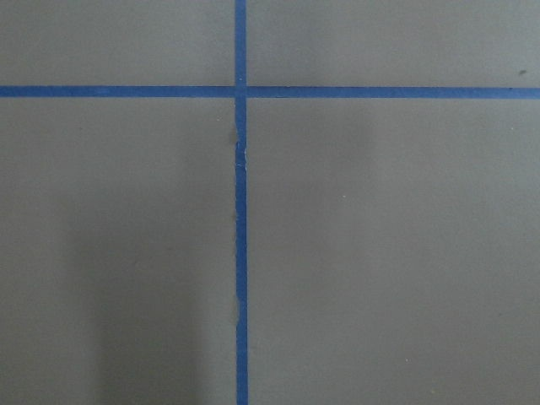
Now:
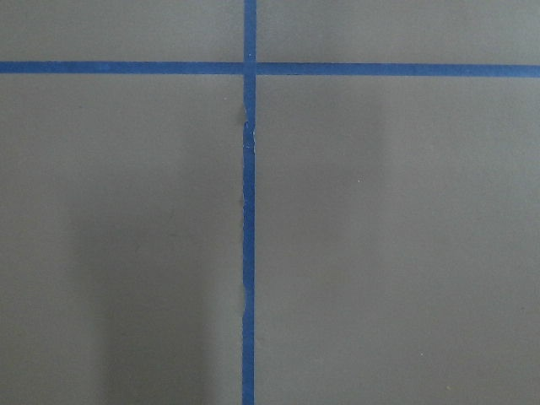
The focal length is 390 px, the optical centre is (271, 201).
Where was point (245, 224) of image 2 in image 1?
[237, 237]
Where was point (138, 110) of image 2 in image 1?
[136, 132]
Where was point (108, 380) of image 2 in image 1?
[106, 391]
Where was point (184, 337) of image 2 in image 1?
[180, 348]
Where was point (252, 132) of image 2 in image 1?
[244, 151]
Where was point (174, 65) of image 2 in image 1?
[169, 89]
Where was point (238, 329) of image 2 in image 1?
[232, 338]
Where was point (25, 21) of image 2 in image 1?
[28, 48]
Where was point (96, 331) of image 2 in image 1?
[95, 343]
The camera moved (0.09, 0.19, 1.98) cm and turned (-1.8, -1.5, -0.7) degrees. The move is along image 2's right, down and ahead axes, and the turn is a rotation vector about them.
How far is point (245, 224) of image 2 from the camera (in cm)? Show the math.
Same point in image 1: (237, 237)
Lens distortion: small
Corrected for the turn = (237, 237) rotated by (1.8, 1.5, 0.7) degrees = (247, 224)
Shift in x = 247 − 245 = 2 px, too small to triangulate
Estimated depth ≈ 32.8 cm
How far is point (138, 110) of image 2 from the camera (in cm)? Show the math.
Same point in image 1: (136, 132)
Lens distortion: small
Corrected for the turn = (136, 132) rotated by (1.8, 1.5, 0.7) degrees = (147, 118)
Shift in x = 147 − 138 = 9 px, too small to triangulate
Estimated depth ≈ 32.4 cm
